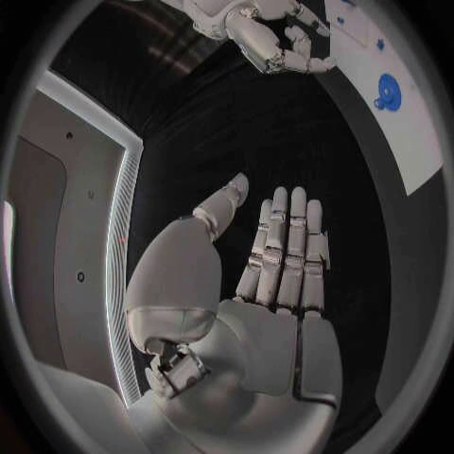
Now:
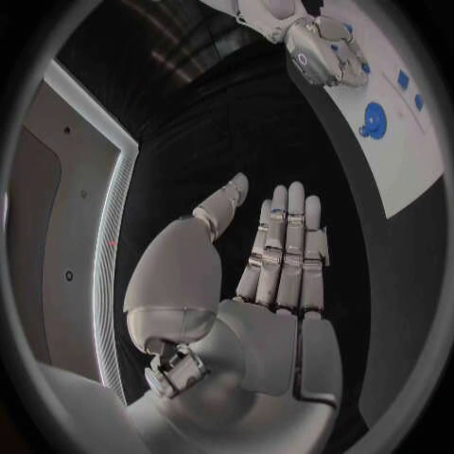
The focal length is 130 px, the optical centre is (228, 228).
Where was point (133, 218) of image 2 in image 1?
[142, 213]
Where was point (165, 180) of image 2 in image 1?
[171, 173]
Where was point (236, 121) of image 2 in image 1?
[241, 107]
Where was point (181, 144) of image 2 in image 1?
[185, 135]
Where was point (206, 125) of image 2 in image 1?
[210, 114]
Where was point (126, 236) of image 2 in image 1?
[135, 233]
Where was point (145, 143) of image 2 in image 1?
[149, 138]
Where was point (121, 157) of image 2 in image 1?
[126, 155]
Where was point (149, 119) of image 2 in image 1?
[152, 114]
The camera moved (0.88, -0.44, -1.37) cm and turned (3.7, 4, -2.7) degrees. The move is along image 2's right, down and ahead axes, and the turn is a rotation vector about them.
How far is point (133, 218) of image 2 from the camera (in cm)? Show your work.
Same point in image 1: (142, 213)
Lens distortion: too large to triangulate
Depth by eye: about 102.5 cm
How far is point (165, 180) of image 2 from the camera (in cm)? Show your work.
Same point in image 1: (171, 173)
Lens distortion: too large to triangulate
Depth by eye: about 95.2 cm
